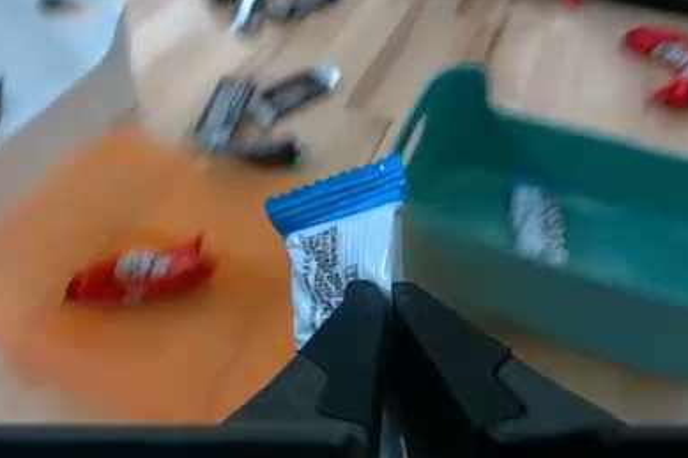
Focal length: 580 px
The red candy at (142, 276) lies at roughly 30.5 cm from the camera.
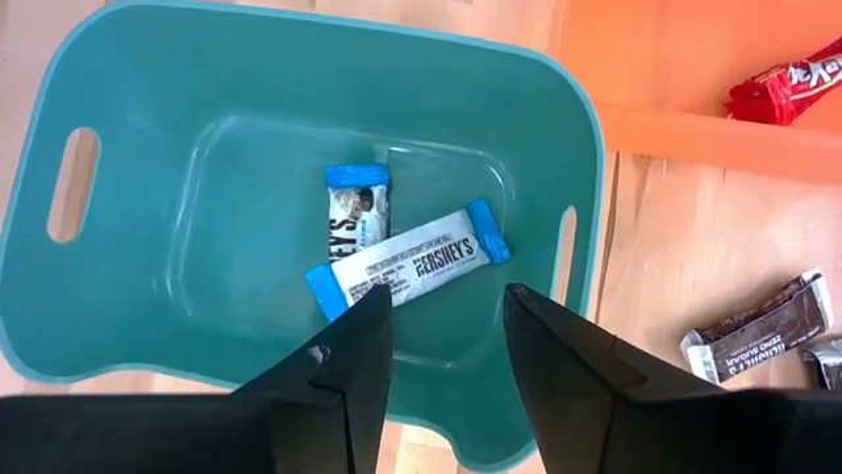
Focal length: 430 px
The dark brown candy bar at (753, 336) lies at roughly 19.7 cm from the camera.
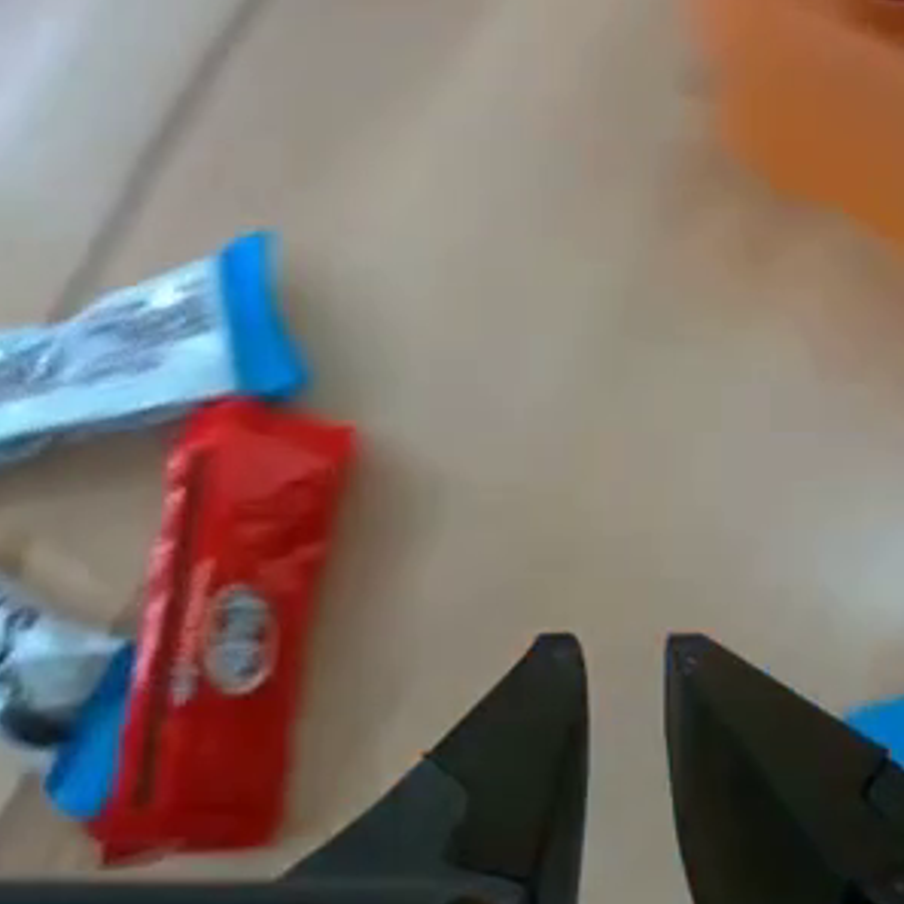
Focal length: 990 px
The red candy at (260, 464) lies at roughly 18.6 cm from the camera.
